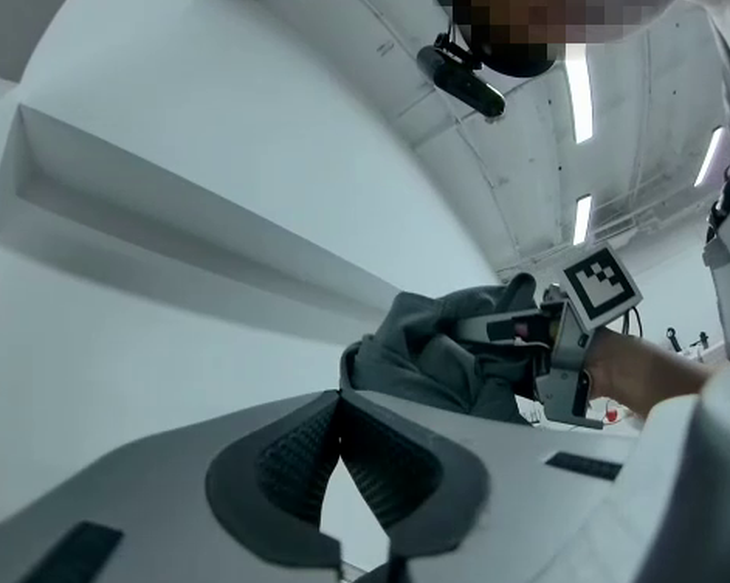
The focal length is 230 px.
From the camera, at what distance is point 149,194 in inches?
10.20

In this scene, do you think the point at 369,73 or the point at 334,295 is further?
the point at 369,73

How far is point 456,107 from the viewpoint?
4.712 feet

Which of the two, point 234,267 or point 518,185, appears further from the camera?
point 518,185

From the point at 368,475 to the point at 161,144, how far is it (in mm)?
440

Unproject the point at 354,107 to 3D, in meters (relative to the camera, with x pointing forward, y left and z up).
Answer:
(0.989, 0.030, 0.925)

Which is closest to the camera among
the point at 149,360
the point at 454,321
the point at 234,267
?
the point at 454,321

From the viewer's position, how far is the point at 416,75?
1.228 m

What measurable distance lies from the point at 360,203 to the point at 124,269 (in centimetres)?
58.3

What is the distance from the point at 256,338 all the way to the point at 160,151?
37.4cm

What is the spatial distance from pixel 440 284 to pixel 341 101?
948 millimetres

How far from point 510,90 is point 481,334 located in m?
2.180

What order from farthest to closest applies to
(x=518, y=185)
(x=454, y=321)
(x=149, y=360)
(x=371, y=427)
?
(x=518, y=185)
(x=149, y=360)
(x=454, y=321)
(x=371, y=427)

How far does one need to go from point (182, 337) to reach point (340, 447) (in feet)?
1.204

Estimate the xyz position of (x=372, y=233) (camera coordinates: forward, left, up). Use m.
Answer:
(0.644, -0.023, 0.163)

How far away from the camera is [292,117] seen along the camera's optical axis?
52.4 centimetres

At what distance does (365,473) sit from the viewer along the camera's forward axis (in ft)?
0.295

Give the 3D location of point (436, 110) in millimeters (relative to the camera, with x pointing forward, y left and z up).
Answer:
(1468, -573, 1335)

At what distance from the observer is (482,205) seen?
240.5 cm

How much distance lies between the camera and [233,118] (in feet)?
1.162

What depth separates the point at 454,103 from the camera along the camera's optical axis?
4.609ft

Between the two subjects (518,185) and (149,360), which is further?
(518,185)

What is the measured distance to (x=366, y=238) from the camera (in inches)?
23.96
